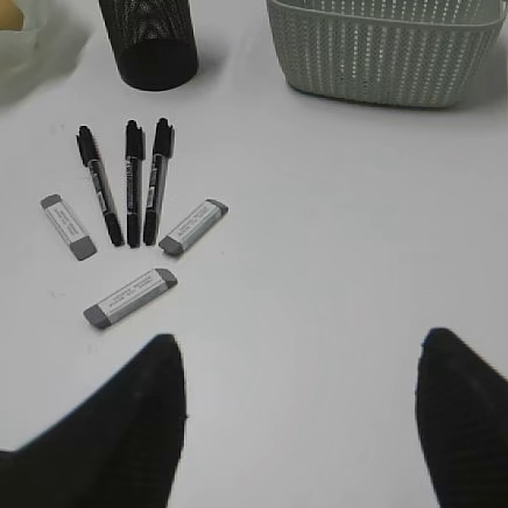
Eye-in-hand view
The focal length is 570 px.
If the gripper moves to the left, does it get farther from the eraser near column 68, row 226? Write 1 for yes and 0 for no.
0
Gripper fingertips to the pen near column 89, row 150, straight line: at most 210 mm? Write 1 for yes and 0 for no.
0
